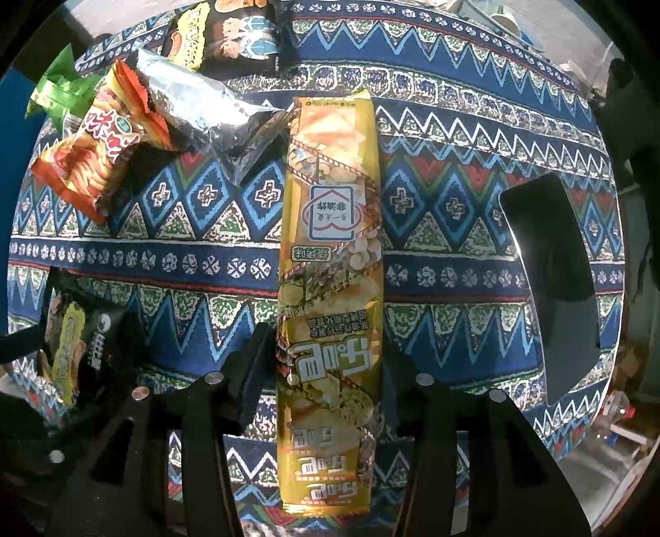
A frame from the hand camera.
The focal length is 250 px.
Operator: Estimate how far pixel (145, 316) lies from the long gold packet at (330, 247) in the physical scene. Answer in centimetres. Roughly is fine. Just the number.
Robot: 11
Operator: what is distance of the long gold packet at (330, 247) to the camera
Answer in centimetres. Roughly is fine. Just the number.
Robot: 10
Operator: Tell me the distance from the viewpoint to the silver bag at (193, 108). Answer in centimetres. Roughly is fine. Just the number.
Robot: 9
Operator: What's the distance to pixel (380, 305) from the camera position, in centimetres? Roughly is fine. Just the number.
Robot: 10
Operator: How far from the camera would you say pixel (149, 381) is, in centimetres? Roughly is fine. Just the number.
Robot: 11
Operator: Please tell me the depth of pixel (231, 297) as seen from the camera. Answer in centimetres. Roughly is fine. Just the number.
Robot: 12
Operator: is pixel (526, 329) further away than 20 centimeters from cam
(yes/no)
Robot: No.
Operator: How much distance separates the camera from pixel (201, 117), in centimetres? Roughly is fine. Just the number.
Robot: 10
